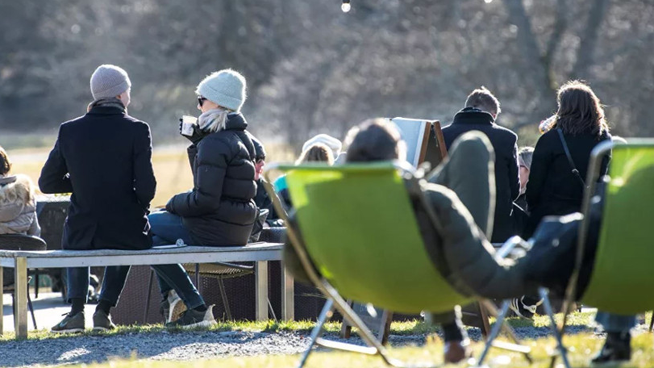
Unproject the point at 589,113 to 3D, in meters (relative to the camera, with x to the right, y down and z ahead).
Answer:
(1.77, -0.48, 16.20)

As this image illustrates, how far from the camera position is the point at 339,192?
31.9ft

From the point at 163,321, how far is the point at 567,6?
182ft

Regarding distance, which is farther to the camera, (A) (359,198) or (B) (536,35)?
(B) (536,35)

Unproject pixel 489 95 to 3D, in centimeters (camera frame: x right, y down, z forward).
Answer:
(116, -63, 1722)

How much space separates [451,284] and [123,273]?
25.1 ft

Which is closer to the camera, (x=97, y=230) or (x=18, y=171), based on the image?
(x=97, y=230)

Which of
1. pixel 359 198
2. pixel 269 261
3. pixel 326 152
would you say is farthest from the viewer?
pixel 269 261

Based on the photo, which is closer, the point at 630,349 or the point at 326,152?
the point at 630,349

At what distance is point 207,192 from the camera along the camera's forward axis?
16.8 metres

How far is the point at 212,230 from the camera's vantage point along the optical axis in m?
17.3

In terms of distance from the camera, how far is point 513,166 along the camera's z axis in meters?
17.2

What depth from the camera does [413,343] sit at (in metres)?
15.3

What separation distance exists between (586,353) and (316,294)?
7955 millimetres

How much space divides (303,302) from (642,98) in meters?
47.3

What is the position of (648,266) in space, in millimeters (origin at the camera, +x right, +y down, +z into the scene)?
(1295, 333, 9671)

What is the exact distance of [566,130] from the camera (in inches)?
642

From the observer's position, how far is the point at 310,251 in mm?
10266

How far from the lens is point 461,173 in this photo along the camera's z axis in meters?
11.4

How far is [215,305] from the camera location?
781 inches

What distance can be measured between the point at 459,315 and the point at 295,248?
0.86 metres

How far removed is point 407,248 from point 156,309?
1072 cm

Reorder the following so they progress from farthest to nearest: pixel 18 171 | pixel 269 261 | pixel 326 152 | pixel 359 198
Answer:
1. pixel 18 171
2. pixel 269 261
3. pixel 326 152
4. pixel 359 198
